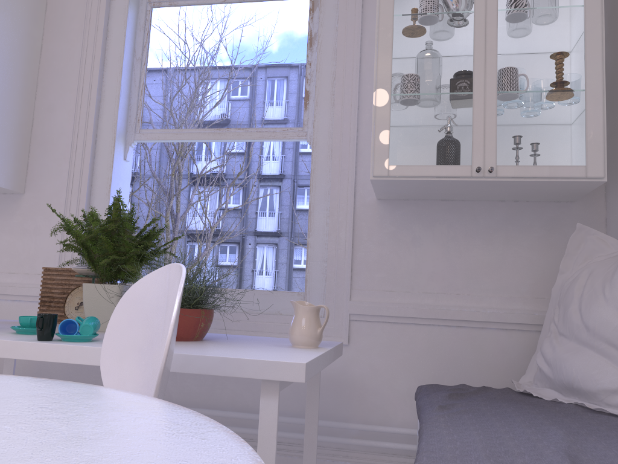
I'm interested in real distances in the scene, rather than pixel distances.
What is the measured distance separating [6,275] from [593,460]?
2.66m

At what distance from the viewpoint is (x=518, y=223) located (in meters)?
2.27

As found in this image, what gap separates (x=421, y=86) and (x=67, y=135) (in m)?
1.81

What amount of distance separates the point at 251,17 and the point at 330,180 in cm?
101

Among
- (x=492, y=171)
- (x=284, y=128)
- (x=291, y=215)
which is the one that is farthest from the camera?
(x=291, y=215)

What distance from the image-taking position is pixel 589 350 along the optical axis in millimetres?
1741

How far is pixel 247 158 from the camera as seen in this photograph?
20.1 feet

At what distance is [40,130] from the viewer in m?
2.77

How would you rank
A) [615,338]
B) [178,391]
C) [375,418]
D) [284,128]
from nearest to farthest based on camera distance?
1. [615,338]
2. [375,418]
3. [178,391]
4. [284,128]

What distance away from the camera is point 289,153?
6030 millimetres

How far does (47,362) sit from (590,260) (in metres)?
2.45

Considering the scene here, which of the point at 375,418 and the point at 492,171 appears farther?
the point at 375,418

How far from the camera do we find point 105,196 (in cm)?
269

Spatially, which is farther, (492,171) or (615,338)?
(492,171)

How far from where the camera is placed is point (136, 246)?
2016mm

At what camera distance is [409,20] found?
206cm

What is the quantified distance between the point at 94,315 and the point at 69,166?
1.06 metres

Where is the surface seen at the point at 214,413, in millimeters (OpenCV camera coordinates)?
(-413, 794, 2343)

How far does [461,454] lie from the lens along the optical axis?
110cm

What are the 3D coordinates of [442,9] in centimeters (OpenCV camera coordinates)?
(51, -85, 204)

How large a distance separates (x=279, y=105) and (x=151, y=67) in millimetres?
753

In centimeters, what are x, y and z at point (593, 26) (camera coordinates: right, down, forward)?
(102, -74, 193)

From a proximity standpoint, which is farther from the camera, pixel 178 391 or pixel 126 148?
pixel 126 148
